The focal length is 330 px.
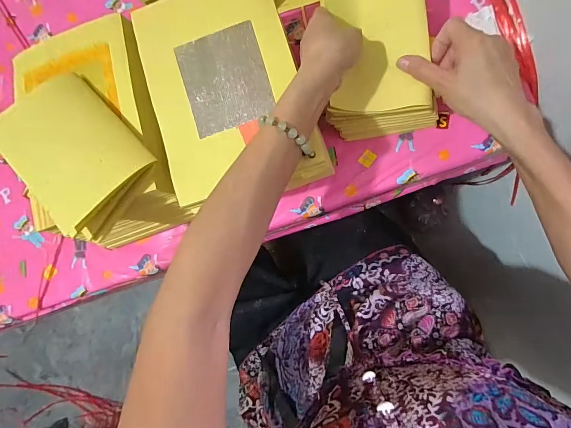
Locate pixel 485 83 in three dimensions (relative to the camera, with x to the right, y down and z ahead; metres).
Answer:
(0.184, -0.120, 0.285)

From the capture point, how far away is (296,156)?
0.971 ft

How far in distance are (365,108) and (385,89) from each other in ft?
0.107

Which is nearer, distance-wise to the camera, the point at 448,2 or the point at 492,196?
the point at 448,2

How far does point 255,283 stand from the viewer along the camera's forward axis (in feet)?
2.517

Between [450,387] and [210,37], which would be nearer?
[450,387]

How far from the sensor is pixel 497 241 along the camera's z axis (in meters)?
0.692

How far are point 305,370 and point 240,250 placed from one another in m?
0.278

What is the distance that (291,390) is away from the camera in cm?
47.1

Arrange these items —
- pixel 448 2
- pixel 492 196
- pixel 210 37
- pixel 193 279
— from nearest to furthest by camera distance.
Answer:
pixel 193 279
pixel 210 37
pixel 448 2
pixel 492 196

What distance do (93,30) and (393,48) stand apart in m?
0.354

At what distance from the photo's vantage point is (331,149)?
44.2 cm

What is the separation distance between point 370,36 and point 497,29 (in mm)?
176

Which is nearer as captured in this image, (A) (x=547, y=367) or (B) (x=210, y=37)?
(B) (x=210, y=37)

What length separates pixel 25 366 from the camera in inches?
56.19

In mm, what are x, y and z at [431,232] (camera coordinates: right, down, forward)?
(454, 57, 1006)

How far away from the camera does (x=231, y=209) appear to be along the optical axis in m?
0.253

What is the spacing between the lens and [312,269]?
62.6cm

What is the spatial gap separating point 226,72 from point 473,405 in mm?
363

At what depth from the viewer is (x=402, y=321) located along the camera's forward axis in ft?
1.463

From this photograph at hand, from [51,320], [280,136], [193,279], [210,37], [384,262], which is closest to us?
[193,279]

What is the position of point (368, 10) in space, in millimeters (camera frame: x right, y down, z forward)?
(96, -235, 362)

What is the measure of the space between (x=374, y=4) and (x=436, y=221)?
758mm
